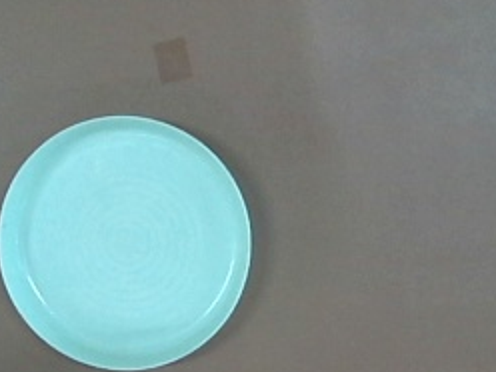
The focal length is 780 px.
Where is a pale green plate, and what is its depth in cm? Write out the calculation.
Position in the image: (127, 243)
Edge pixels: (124, 117), (124, 371)
Span in pixels = 371 - 117 = 254 px
Physical span: about 18.6 cm
Depth = focal length * physical span / span in pixels = 780 * 18.6 / 254 = 57.1 cm
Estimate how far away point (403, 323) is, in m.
0.572
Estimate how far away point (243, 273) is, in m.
0.566
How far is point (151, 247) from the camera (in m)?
0.573
